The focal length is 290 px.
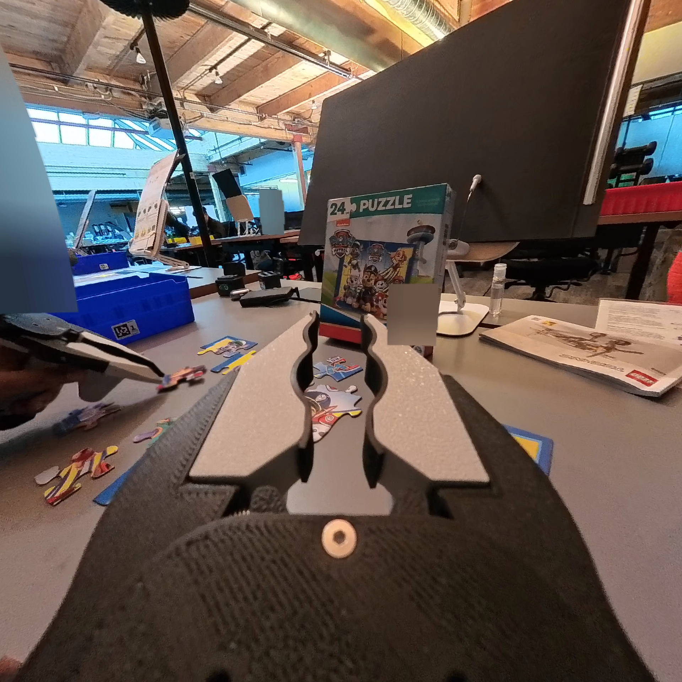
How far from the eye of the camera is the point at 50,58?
158.41 inches

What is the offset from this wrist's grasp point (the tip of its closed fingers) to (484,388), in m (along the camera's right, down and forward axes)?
(0.160, 0.067, 0.166)

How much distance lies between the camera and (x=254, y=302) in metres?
0.720

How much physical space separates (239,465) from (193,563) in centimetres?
2.1

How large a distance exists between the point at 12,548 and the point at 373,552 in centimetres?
30.3

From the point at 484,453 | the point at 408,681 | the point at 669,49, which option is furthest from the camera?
the point at 669,49

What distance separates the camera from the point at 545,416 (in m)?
0.269

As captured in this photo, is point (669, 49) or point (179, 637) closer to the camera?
point (179, 637)

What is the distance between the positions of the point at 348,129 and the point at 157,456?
0.609 m

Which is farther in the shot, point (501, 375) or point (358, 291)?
point (358, 291)

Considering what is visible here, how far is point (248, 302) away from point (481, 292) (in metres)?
2.759

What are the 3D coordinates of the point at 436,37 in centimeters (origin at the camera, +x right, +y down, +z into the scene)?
(109.2, -349.1, 328.7)

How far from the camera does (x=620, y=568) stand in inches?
6.14

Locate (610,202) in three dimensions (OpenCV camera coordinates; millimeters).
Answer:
(1176, -605, 1250)

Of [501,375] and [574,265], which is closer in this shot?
[501,375]

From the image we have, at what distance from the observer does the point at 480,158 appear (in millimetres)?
371

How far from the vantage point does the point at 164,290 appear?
0.589 metres

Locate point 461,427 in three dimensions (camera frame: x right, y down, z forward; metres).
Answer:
(0.032, 0.023, 0.075)

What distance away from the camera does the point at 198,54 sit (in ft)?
13.677

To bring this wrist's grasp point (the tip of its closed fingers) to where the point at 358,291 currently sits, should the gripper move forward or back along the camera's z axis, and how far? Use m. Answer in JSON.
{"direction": "forward", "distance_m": 0.269}

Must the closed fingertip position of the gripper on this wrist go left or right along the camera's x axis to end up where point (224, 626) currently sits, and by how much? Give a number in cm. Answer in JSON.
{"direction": "left", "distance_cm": 1.6}

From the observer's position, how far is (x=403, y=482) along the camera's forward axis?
6.9 centimetres

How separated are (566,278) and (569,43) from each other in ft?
5.991

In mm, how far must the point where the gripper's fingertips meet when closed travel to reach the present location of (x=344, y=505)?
143

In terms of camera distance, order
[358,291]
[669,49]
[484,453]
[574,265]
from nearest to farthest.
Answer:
[484,453] < [358,291] < [574,265] < [669,49]

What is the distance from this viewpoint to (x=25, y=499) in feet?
0.788
